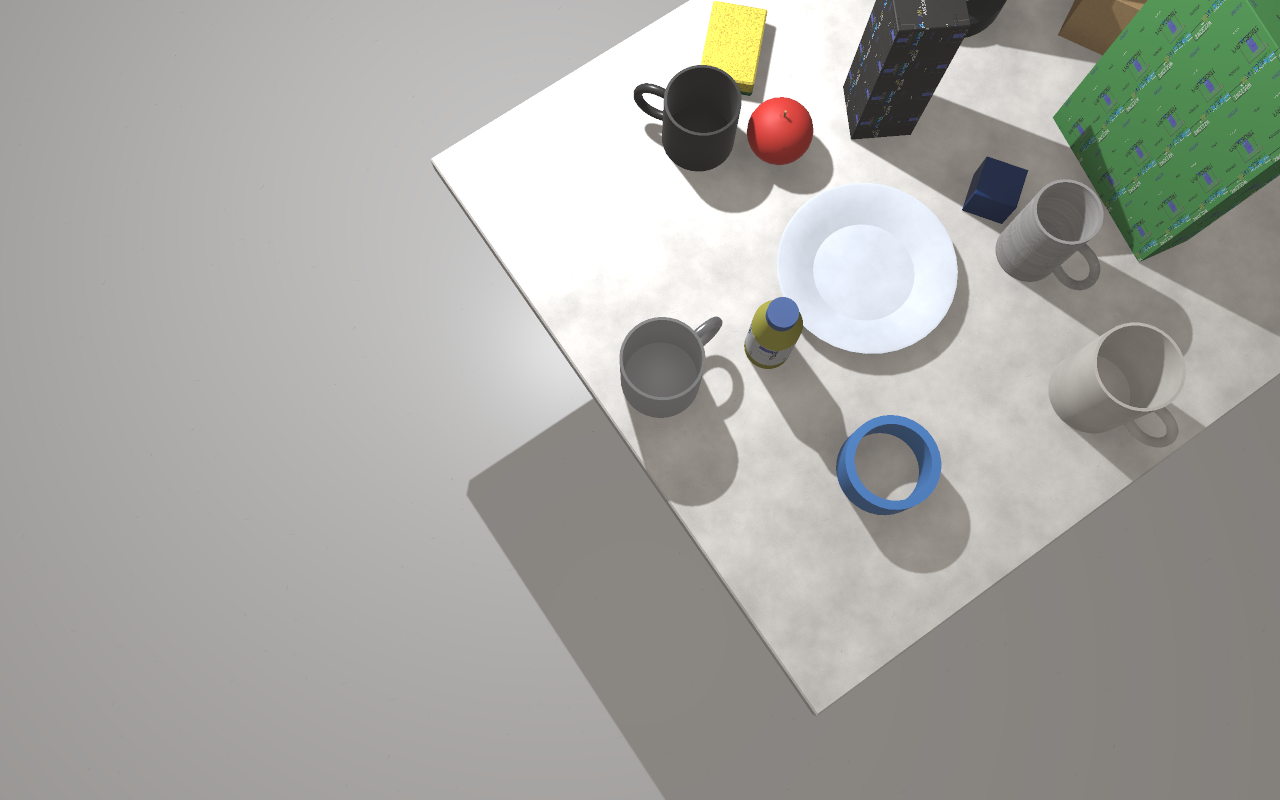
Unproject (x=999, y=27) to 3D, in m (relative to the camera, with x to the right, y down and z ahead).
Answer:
(0.408, -0.423, 1.154)

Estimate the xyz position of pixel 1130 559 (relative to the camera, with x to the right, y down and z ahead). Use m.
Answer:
(0.782, 0.254, 1.620)

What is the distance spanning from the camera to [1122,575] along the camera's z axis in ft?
5.298

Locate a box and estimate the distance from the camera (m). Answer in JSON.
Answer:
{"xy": [901, 64], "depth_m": 0.975}

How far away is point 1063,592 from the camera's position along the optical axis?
5.278 ft

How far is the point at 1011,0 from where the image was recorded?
3.810 feet

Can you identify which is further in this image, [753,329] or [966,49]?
[966,49]

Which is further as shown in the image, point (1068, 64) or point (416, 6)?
point (416, 6)

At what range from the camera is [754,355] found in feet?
3.405

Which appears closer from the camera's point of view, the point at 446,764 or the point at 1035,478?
the point at 1035,478

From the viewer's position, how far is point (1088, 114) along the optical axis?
1066 millimetres

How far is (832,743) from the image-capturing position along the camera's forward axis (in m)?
1.557

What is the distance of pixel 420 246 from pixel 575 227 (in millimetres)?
709

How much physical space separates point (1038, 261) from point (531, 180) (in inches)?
21.18

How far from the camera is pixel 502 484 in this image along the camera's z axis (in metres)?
1.644

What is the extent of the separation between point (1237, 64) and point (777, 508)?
56.2cm

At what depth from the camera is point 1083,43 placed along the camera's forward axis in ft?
3.750

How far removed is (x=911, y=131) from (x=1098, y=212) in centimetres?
22.3
